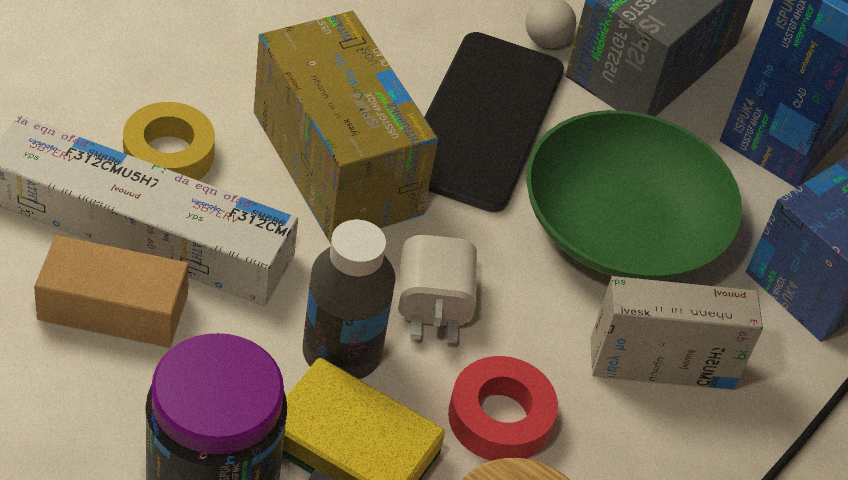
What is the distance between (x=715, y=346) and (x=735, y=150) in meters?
0.210

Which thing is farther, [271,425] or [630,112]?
[630,112]

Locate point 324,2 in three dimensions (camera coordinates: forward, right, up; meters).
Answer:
(1.173, -0.071, 0.170)

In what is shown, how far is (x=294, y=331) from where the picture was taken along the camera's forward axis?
984 millimetres

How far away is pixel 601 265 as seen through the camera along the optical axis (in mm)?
1002

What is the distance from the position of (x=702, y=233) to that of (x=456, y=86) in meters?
0.198

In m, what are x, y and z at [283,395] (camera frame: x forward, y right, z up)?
(0.854, -0.073, -0.081)

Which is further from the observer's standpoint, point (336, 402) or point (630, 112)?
point (630, 112)

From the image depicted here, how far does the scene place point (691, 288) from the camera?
0.962m

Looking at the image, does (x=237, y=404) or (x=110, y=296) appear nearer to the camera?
(x=237, y=404)

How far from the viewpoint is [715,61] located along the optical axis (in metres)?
1.180

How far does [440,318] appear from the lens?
96.8 centimetres

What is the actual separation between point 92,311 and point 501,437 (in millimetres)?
247

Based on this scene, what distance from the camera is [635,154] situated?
1.097 metres

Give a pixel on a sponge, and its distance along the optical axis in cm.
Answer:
(355, 429), 91.5 cm

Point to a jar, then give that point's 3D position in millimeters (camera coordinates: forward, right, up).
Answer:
(215, 412), at (820, -104, -86)

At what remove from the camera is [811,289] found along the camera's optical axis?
101.5 cm

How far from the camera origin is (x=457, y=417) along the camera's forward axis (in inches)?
36.99

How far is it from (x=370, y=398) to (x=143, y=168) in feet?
0.680
